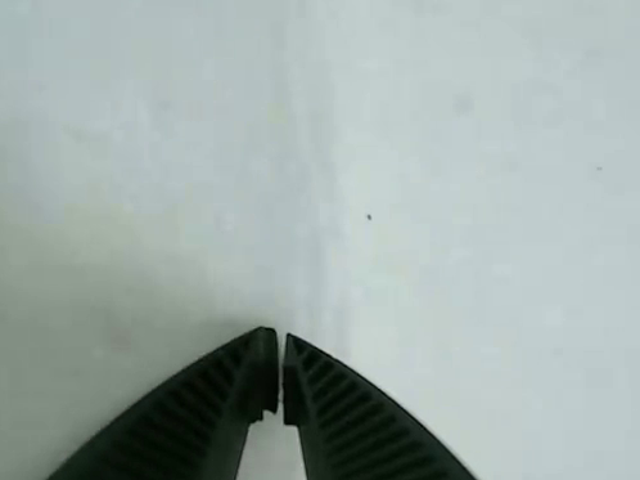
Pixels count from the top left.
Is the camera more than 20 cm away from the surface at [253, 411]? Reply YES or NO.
NO
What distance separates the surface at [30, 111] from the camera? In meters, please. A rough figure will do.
approx. 0.12 m
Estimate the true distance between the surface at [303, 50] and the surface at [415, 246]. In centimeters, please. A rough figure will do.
approx. 5 cm
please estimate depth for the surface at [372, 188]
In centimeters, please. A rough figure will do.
approx. 13 cm
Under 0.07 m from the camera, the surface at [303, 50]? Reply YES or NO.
NO
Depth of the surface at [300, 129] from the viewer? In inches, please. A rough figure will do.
approx. 5 in
